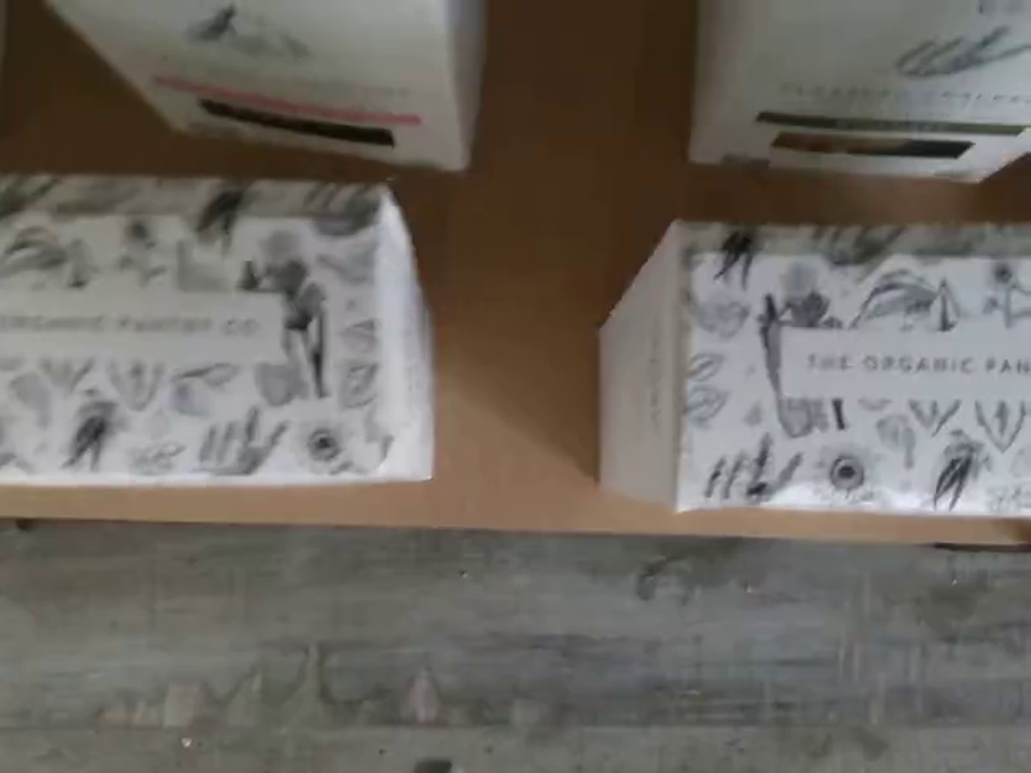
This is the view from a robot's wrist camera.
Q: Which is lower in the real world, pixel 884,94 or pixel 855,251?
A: pixel 884,94
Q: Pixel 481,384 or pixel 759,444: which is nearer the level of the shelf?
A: pixel 481,384
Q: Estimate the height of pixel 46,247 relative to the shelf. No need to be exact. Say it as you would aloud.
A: one hundred eighty-five millimetres
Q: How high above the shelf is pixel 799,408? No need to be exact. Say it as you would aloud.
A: one hundred eighty-seven millimetres
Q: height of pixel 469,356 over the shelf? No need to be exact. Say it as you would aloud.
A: zero millimetres
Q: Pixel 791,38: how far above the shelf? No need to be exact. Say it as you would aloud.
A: one hundred thirteen millimetres
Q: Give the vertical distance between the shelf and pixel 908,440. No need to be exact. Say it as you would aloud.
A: one hundred eighty-six millimetres
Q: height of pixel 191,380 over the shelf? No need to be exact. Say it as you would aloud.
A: one hundred eighty-five millimetres
